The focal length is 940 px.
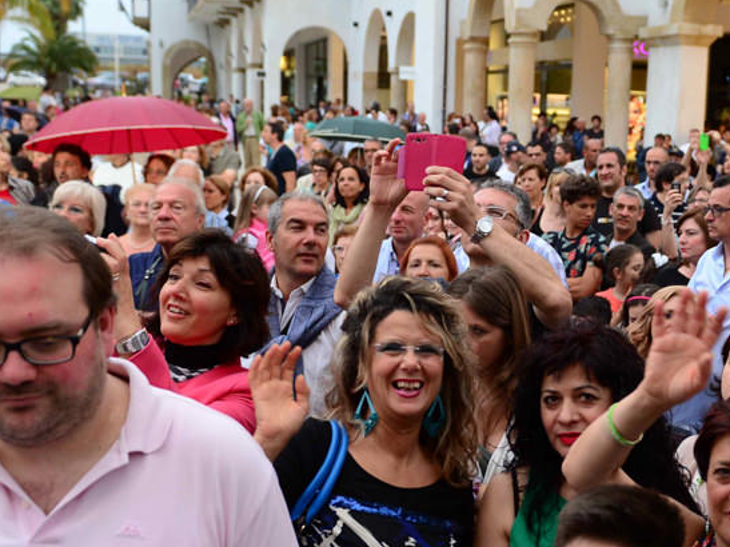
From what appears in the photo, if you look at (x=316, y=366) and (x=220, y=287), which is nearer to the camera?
(x=220, y=287)

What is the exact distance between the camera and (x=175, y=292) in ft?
12.1

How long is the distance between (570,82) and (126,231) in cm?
2005

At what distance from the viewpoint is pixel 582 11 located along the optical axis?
25.0 meters

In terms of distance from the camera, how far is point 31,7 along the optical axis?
2124 inches

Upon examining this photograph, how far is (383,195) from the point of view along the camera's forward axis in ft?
14.5

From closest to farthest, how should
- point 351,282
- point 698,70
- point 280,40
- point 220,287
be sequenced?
point 220,287
point 351,282
point 698,70
point 280,40

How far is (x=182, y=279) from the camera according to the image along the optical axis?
373 centimetres

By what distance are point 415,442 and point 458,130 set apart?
1565 centimetres

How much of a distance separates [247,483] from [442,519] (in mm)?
803

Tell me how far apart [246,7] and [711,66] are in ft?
73.0

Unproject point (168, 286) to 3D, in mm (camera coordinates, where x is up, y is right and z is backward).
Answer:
(-49, -722, -3727)

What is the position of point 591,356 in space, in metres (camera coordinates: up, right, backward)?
(-0.27, 0.73, -2.95)

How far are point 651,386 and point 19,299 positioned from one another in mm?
1540

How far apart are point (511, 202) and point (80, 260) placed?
4.28 m

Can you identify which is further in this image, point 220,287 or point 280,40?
point 280,40

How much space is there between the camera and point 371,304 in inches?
120

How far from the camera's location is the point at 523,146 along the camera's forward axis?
18251 millimetres

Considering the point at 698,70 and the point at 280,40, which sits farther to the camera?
the point at 280,40

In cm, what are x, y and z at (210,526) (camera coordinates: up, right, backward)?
(-53, -32, -205)

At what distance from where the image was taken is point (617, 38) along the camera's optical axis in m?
18.6

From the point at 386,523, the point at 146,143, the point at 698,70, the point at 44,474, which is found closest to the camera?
the point at 44,474

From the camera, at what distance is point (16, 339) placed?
1952 mm
